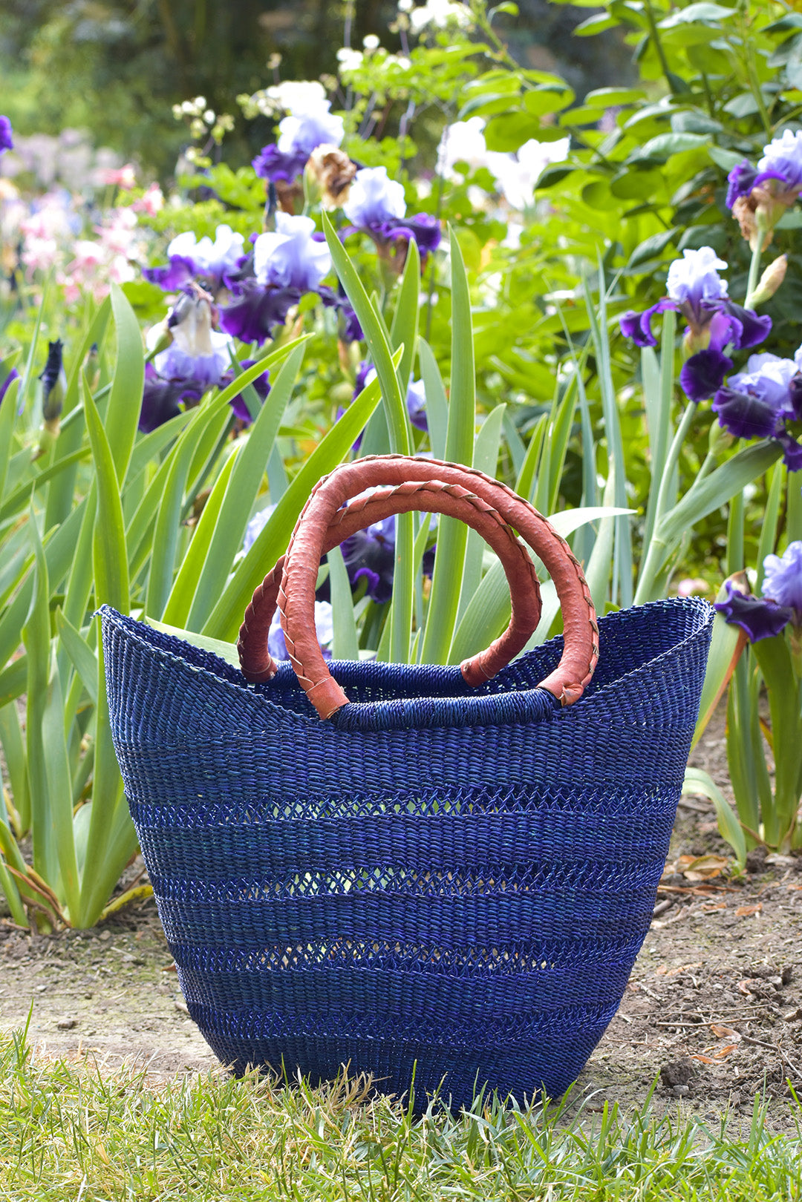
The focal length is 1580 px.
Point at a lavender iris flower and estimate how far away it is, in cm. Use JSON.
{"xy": [701, 321], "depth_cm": 144.9}
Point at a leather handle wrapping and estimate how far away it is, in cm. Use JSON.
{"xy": [471, 487], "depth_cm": 108.1}
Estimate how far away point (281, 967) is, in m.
1.064
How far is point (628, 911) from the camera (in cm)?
108.6
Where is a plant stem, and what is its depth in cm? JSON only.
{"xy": [662, 510], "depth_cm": 150.0}
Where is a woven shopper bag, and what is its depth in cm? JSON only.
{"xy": [410, 812], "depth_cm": 102.4}
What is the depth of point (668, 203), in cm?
195.1
